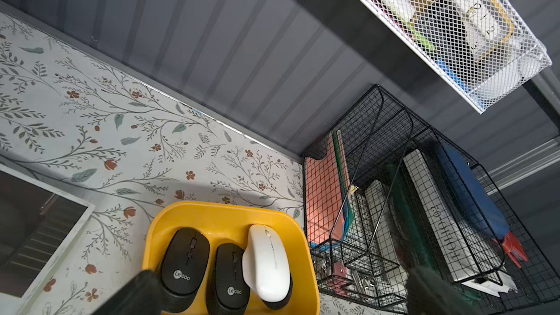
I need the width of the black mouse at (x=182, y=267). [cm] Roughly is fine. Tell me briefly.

Around 6cm across.

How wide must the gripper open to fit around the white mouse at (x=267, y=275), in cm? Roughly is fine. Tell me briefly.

The white mouse at (x=267, y=275): about 7cm.

